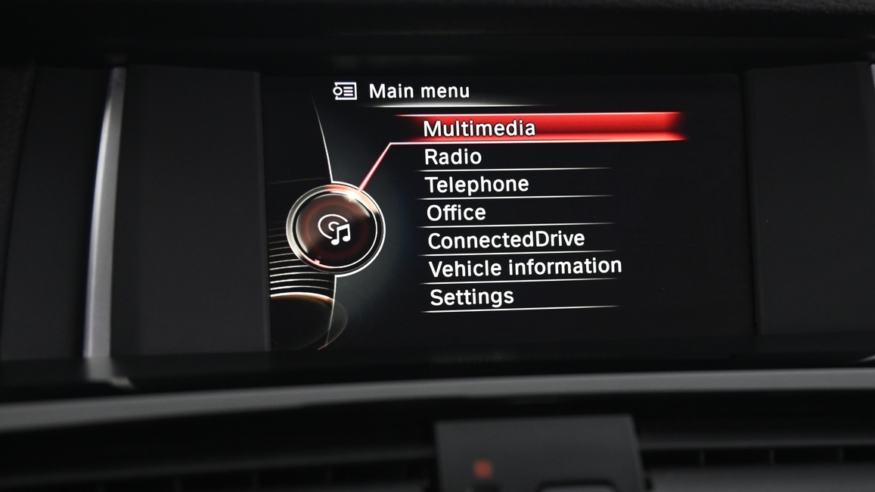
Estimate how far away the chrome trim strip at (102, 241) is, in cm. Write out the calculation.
Opposite edges: (111, 69), (95, 379)
Real size: about 8.7 cm
Size in pixels = sqrt((111 - 95)^2 + (379 - 69)^2) = 310 px
Focal length: about 1640 px
Distance from the camera = focal length * real size / size in pixels = 1640 * 8.7 / 310 = 46.0 cm
